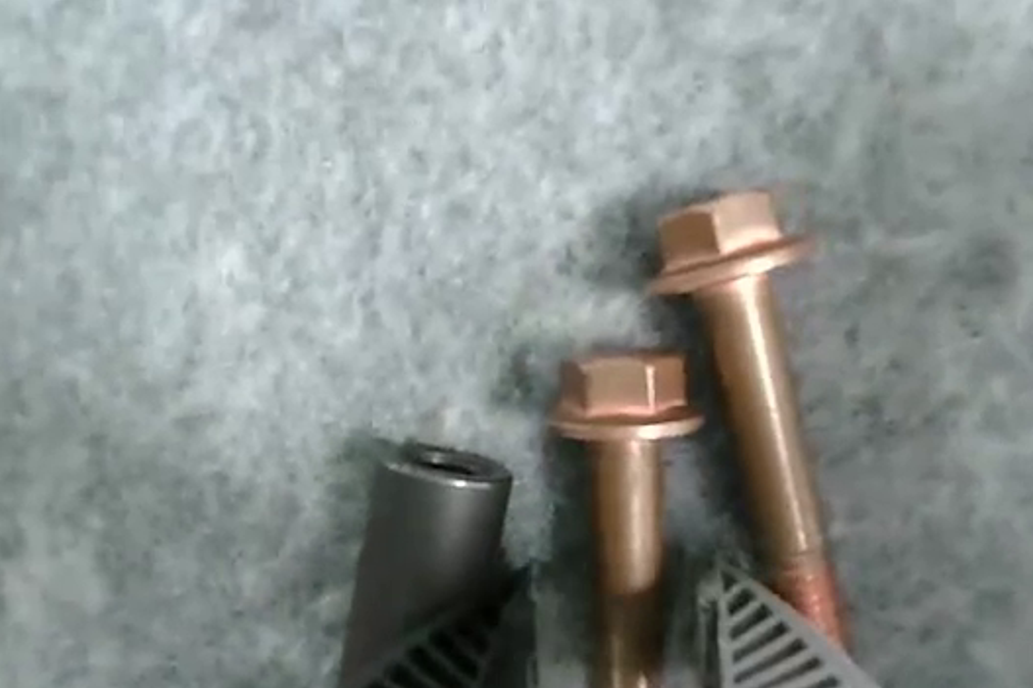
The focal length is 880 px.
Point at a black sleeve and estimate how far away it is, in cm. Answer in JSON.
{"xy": [424, 538], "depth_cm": 11.3}
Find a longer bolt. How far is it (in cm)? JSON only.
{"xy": [753, 420], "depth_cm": 11.2}
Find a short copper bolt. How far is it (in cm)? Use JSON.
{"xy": [624, 567], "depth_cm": 11.6}
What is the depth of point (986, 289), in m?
0.12
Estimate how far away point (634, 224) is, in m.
0.12
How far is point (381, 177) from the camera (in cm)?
12.0
